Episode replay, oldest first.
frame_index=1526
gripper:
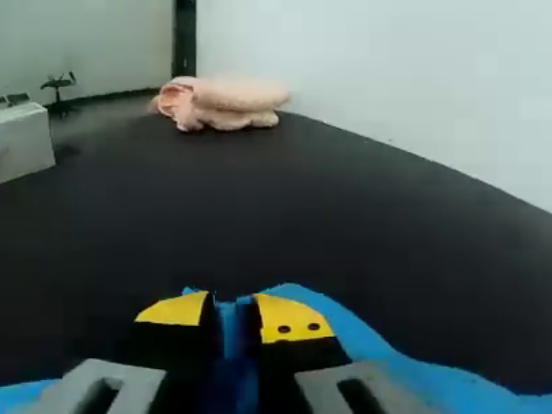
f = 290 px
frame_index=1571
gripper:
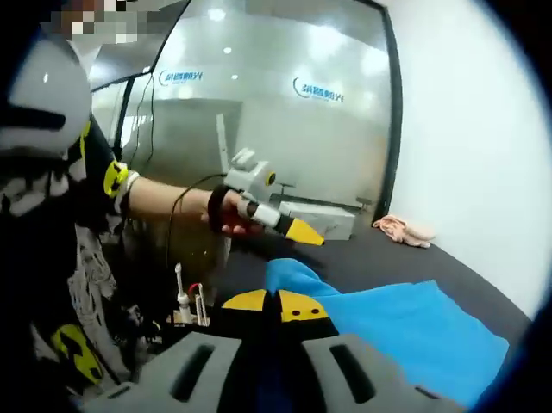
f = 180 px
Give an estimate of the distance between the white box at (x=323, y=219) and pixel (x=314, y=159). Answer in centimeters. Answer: 43 centimetres
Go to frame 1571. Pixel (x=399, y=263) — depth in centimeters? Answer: 34 centimetres
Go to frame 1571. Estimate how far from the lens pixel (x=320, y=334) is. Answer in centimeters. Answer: 6 centimetres
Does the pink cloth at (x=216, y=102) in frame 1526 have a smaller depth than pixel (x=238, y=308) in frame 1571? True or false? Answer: false
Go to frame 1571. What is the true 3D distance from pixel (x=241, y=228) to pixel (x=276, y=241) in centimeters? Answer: 10 centimetres
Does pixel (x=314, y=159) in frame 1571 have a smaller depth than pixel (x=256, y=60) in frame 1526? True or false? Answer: false
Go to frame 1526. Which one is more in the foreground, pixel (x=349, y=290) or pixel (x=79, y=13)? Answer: pixel (x=349, y=290)
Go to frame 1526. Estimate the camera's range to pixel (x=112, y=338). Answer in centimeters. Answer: 11 centimetres
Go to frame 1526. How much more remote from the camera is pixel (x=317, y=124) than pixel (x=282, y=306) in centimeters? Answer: 38 centimetres
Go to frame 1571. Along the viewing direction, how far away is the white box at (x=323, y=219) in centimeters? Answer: 41 centimetres
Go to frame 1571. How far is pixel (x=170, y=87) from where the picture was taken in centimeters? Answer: 61 centimetres
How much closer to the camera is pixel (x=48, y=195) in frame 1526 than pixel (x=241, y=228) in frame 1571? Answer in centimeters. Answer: 9 centimetres
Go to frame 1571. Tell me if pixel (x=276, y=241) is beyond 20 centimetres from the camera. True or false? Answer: true
